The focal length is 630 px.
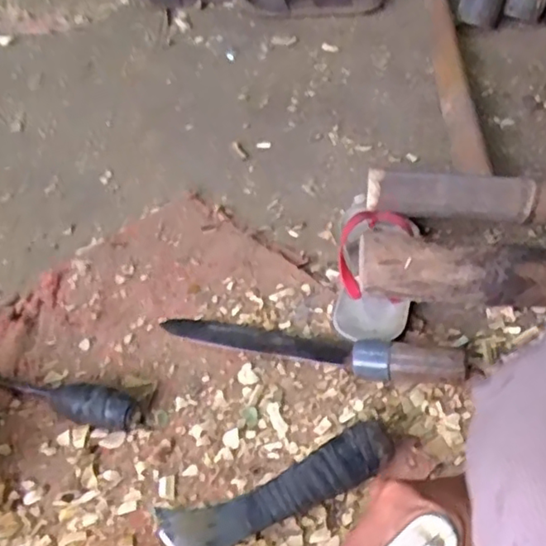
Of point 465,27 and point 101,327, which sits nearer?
point 101,327

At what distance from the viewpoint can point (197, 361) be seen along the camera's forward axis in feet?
2.06

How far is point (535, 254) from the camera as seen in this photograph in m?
0.60

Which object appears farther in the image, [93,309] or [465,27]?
[465,27]

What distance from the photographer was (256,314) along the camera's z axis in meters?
0.66

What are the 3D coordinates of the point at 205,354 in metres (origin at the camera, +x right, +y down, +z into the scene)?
(-0.066, 0.083, 0.635)

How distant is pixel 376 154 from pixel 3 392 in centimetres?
52.4

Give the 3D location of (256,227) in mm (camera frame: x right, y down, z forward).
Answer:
(-19, -53, 765)

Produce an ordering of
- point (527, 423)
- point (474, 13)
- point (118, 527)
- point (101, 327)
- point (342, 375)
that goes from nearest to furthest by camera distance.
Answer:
1. point (527, 423)
2. point (118, 527)
3. point (342, 375)
4. point (101, 327)
5. point (474, 13)

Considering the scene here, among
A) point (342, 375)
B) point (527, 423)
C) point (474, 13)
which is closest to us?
point (527, 423)

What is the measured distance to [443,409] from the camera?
0.56m

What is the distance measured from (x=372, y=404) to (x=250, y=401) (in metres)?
0.12

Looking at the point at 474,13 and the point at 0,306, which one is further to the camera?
the point at 474,13

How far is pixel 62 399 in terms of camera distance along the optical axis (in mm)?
590

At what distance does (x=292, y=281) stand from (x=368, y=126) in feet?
1.00

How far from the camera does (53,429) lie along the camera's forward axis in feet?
1.95

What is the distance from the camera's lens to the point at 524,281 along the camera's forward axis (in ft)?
1.96

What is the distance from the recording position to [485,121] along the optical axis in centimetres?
85.6

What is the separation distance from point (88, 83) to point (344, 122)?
418 mm

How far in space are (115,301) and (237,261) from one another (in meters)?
0.14

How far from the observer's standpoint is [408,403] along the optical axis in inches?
22.38

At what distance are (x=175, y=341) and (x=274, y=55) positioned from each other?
55.6cm

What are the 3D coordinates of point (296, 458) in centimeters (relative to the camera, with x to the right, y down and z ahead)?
(2.2, 16.5, 54.7)
